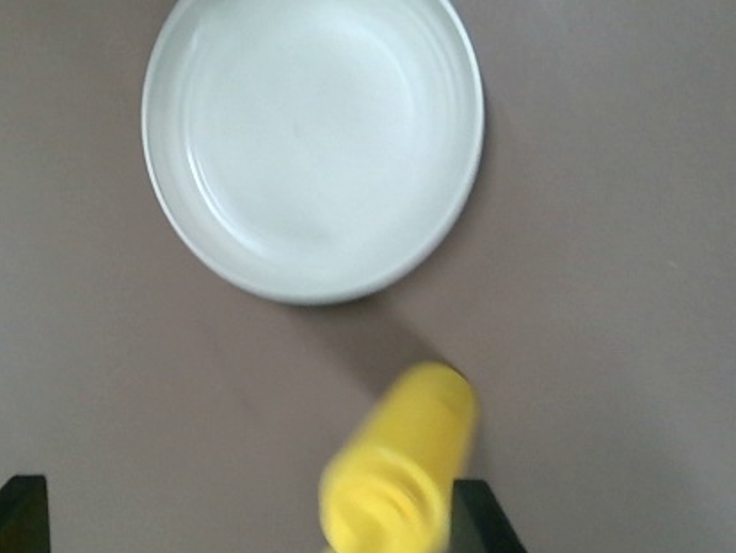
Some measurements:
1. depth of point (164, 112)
Roughly 0.41 metres.
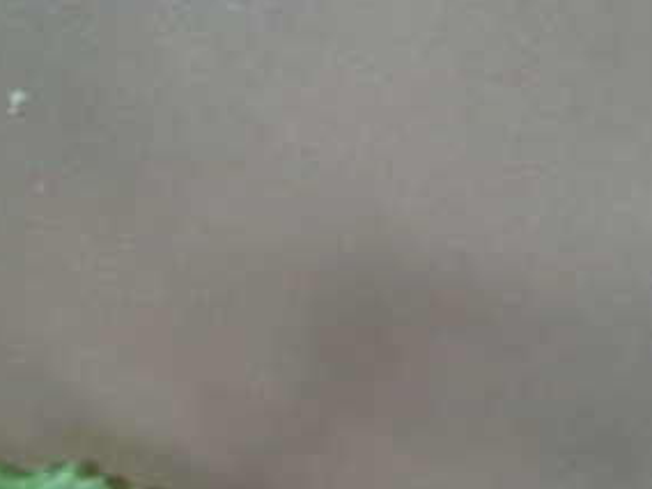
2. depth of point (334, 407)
Roughly 0.16 metres.
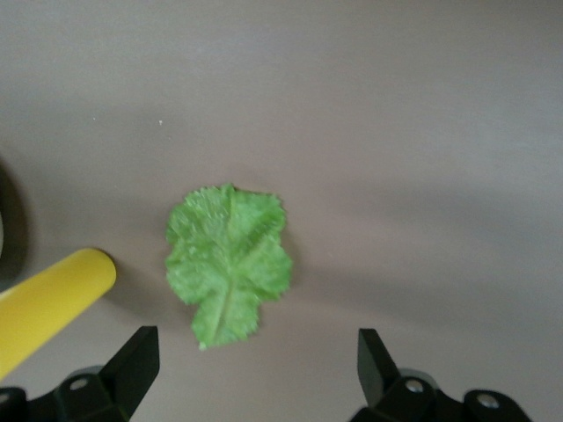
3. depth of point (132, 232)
Roughly 0.34 metres.
